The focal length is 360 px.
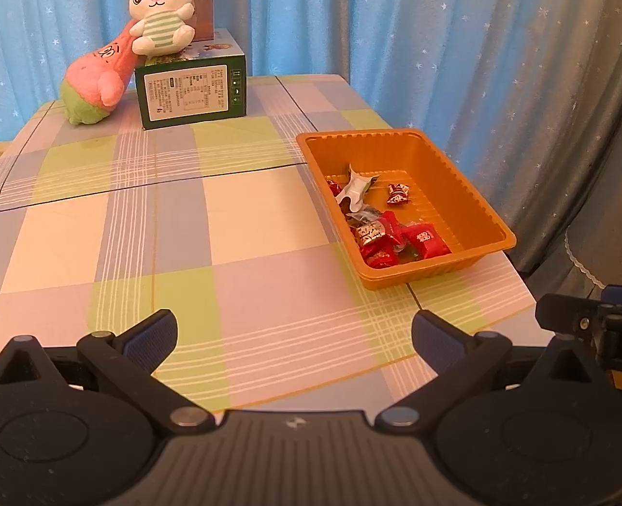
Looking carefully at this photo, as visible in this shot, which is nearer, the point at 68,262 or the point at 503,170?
the point at 68,262

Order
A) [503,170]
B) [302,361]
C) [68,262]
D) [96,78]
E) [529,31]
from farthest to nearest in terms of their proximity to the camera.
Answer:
[503,170]
[529,31]
[96,78]
[68,262]
[302,361]

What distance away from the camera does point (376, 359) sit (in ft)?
1.158

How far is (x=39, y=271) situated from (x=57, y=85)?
0.850 metres

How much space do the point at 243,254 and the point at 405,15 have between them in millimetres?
808

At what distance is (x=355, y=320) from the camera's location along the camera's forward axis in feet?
1.256

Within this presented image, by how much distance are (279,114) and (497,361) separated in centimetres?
67.6

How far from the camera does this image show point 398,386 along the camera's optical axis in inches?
13.09

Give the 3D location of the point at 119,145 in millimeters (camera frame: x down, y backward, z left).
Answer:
(-190, -565, 346)

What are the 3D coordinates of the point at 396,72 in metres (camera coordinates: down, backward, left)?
(-0.513, -0.925, -0.252)

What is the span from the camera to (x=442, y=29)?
779mm

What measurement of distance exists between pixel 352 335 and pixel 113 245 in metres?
0.313

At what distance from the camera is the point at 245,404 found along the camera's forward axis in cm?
30.9

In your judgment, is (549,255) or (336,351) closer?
(336,351)

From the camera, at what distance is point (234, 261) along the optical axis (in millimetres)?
422

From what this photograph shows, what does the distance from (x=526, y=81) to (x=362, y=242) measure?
0.939 meters

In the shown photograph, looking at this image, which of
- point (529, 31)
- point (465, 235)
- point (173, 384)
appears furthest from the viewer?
point (529, 31)

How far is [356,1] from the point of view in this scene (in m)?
0.756

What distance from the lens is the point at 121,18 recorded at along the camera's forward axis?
74.6cm

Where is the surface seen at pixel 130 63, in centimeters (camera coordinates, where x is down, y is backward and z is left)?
(-38.8, -60.4, 37.2)

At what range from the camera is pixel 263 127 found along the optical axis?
2.085 feet

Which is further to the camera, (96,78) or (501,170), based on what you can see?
(501,170)

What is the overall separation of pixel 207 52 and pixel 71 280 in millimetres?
461
